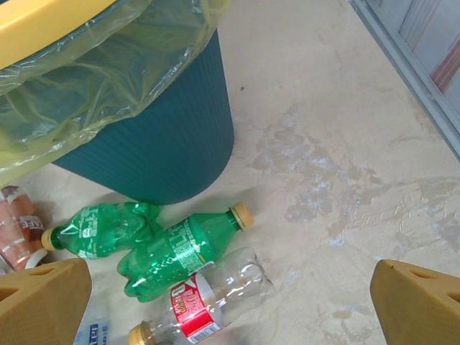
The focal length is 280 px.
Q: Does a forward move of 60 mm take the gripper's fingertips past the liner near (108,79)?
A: No.
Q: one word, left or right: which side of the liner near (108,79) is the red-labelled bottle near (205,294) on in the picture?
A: Right.
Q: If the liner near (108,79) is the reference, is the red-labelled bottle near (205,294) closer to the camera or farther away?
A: Farther.
